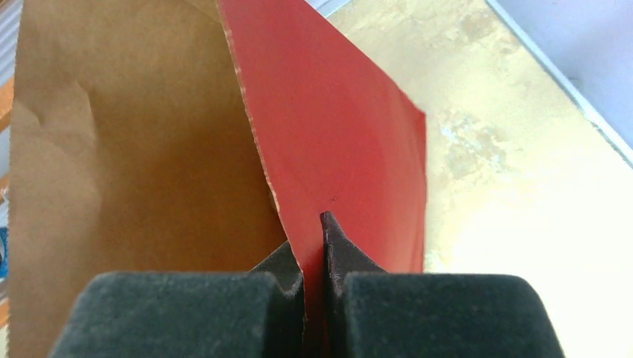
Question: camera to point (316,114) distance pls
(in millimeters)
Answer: Point (316,114) sits about 145 mm away.

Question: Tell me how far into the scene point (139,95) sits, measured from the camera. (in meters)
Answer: Its depth is about 0.190 m.

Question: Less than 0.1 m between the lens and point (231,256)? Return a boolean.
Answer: False

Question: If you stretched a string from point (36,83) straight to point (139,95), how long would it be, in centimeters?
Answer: Close to 4.7 cm.

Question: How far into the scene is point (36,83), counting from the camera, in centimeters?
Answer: I'd say 16.3 cm.

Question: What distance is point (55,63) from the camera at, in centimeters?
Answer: It's roughly 16.8 cm from the lens.

